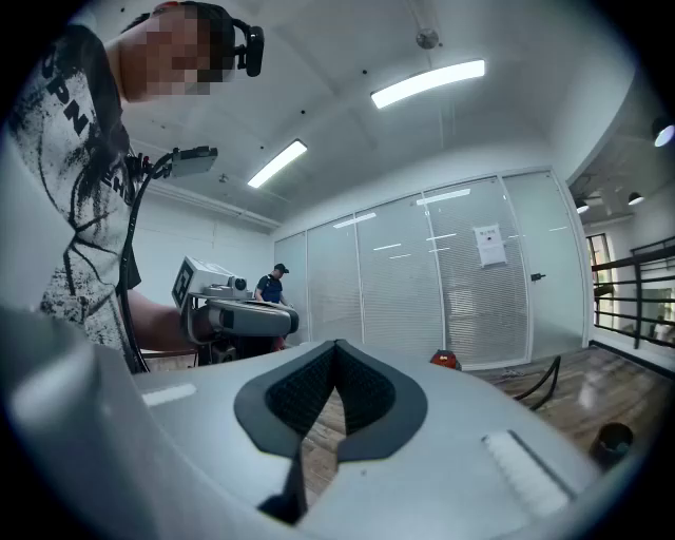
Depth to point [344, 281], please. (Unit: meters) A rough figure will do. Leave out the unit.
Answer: 2.52
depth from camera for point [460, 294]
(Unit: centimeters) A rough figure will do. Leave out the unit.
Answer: 163
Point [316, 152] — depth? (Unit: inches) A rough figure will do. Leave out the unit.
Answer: 102
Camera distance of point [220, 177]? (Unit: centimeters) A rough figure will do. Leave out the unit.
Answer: 200
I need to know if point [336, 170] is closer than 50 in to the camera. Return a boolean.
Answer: false
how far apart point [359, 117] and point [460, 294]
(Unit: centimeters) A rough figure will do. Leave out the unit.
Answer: 291
